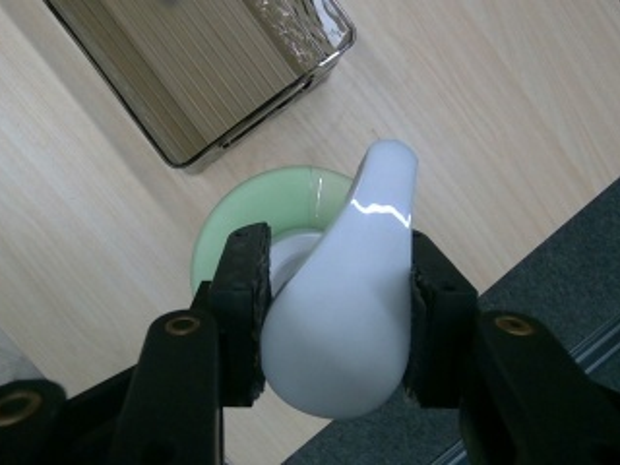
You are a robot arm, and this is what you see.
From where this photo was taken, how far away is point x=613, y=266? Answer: ~44.3 in
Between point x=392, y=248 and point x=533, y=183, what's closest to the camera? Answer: Point x=392, y=248
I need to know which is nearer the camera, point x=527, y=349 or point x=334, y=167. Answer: Point x=527, y=349
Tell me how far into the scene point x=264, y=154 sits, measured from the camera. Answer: ~13.9 in
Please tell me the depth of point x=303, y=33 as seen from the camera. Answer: ~13.9 in
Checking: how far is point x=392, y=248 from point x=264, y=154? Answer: ~10.8 in
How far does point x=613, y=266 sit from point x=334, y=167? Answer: ~42.8 in
